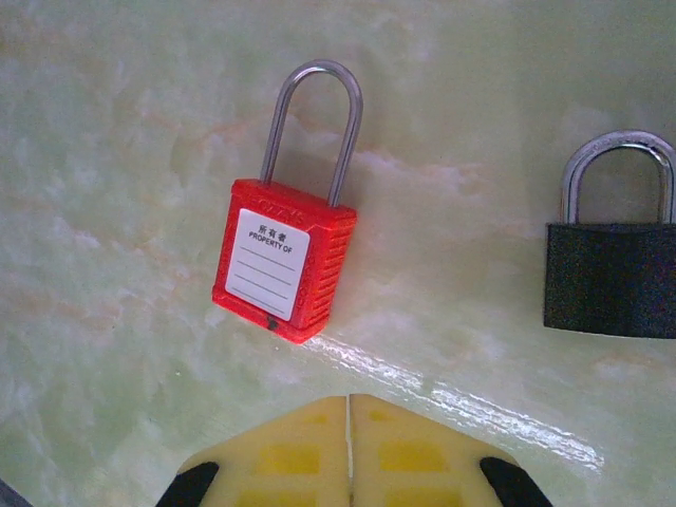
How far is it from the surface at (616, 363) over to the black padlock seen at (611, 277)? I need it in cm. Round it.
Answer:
My estimate is 3 centimeters.
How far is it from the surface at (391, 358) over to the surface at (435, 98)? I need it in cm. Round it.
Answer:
My estimate is 9 centimeters.
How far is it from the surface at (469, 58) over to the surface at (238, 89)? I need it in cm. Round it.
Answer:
My estimate is 8 centimeters.
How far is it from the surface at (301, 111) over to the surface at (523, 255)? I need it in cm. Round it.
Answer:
My estimate is 9 centimeters.
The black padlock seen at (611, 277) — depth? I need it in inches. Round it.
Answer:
About 4 inches.
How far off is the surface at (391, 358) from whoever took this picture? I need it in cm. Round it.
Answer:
Looks like 14 centimeters.
